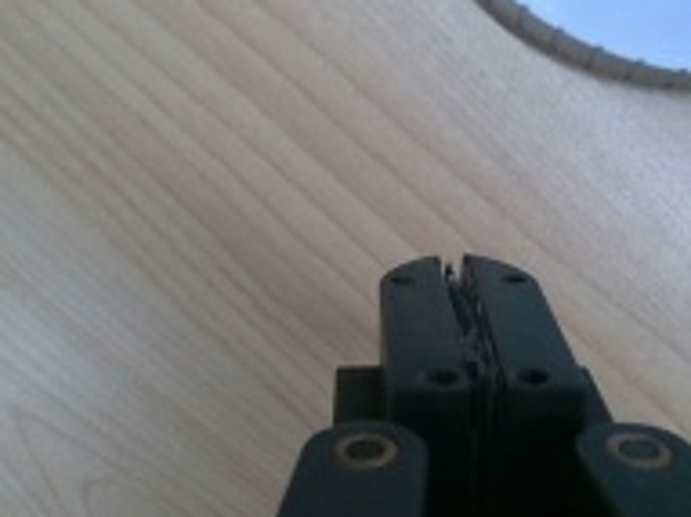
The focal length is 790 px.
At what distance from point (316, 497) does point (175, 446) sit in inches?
6.40

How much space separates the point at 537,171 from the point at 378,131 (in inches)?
1.67

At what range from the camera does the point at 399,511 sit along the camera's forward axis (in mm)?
63

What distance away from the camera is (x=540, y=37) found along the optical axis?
0.20 metres

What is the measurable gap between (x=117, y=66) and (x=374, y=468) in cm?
17.8

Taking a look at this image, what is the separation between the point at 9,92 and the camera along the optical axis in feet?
0.74

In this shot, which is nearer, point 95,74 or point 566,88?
point 566,88

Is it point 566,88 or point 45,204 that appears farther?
point 45,204

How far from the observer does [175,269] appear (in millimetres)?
218

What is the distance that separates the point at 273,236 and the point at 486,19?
0.260 feet

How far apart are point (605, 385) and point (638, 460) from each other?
0.441 feet

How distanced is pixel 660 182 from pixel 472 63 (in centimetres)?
5.6

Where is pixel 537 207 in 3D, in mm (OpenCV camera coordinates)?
(49, -13, 200)

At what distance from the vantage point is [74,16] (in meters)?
0.22

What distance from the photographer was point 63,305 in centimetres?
22.4

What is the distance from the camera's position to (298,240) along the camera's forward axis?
21.1 cm

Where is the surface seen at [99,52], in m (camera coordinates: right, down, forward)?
(-0.067, -0.057, 0.221)

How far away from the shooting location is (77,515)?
0.22 m

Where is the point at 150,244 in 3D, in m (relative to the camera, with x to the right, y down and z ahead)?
(-0.053, -0.004, 0.219)

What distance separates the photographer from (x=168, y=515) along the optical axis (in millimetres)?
219
